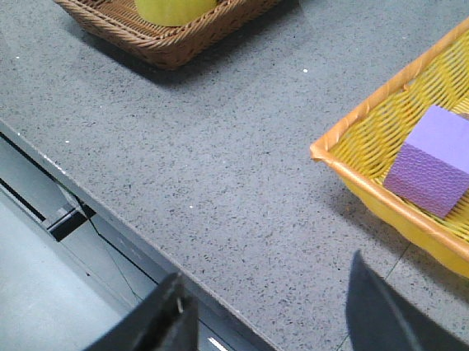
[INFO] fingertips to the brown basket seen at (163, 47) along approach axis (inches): 14
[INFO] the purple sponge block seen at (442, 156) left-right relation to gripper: right
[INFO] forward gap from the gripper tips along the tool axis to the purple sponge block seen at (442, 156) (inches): 8
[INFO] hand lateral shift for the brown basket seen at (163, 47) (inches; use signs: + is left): 4
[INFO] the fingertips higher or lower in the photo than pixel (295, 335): higher
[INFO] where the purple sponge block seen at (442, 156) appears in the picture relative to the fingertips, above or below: above
